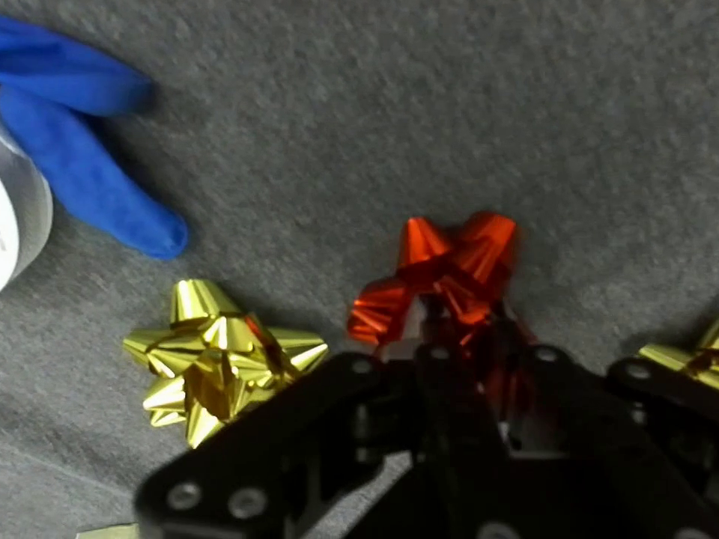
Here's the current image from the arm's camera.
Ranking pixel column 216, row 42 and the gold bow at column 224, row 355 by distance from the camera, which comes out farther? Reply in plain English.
Of pixel column 216, row 42 and the gold bow at column 224, row 355, the more remote from the camera is the gold bow at column 224, row 355.
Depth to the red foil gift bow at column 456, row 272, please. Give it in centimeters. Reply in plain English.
The picture puts the red foil gift bow at column 456, row 272 at a depth of 16 cm.
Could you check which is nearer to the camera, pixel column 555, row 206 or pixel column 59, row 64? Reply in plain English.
Between pixel column 59, row 64 and pixel column 555, row 206, the nearer to the camera turns out to be pixel column 59, row 64.
